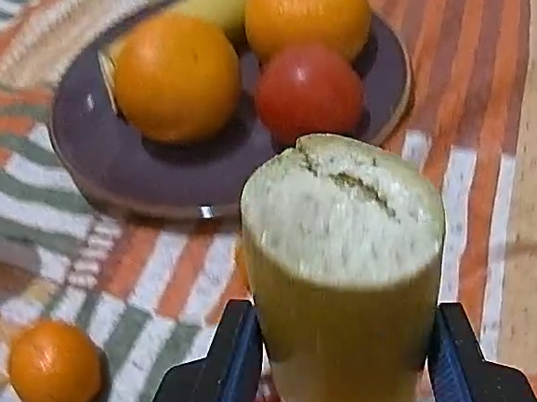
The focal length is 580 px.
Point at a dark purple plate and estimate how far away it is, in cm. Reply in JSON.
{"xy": [121, 171], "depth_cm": 26.1}
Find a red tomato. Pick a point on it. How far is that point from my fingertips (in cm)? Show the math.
Where the fingertips would meet: at (343, 338), depth ~ 12.9 cm
Red tomato: at (307, 91), depth ~ 24.8 cm
Ahead = object depth - fingertip depth = 24.8 - 12.9 = 11.9 cm
Right of the fingertips ~ -1.5 cm
Down from the fingertips ~ -7.5 cm
Total distance = sqrt(ahead**2 + right**2 + down**2) = sqrt(11.9**2 + (-1.5)**2 + (-7.5)**2) = 14.1 cm
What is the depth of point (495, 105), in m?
0.276
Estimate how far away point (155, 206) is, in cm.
23.5
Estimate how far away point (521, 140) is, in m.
0.262
